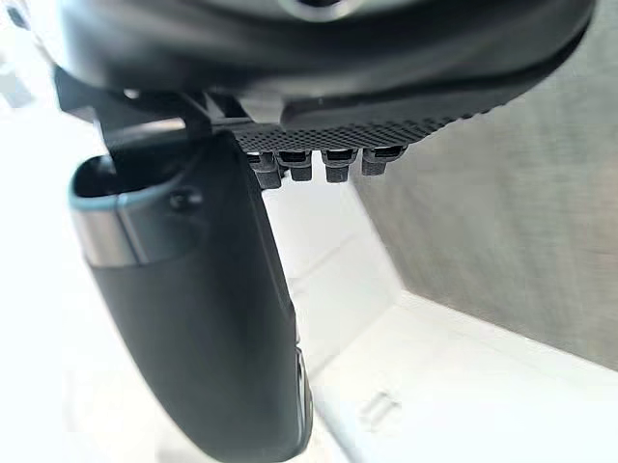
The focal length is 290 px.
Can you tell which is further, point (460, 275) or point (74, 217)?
point (460, 275)

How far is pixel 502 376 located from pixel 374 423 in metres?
0.45

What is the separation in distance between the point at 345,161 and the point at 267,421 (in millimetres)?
97

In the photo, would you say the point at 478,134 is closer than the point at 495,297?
Yes

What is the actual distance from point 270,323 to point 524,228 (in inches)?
37.59

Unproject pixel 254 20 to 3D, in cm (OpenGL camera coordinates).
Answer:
(-0.8, 2.9, -3.9)

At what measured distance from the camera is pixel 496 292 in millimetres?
1039

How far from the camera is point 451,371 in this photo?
103.5 centimetres

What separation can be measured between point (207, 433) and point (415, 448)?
3.479ft

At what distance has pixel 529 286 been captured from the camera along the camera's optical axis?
2.981 feet

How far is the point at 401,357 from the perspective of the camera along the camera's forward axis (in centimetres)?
118.4

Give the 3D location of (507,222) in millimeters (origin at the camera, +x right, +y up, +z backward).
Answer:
(555, 37, -846)

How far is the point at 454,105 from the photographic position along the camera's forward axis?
2.06 inches

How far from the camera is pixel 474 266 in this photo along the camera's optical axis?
1054mm

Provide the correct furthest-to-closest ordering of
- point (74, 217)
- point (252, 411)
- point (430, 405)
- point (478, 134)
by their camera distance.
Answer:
point (430, 405) > point (478, 134) > point (252, 411) > point (74, 217)

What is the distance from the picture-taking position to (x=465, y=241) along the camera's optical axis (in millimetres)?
1022

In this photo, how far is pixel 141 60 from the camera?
0.141 feet

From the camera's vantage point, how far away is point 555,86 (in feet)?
1.88

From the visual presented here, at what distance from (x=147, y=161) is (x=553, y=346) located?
1.27m

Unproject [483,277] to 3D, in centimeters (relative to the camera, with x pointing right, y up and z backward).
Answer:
(60.3, -15.2, -105.0)

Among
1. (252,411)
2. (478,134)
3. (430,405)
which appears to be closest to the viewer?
(252,411)

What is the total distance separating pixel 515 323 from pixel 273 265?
1.26 metres

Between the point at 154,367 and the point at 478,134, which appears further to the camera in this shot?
the point at 478,134
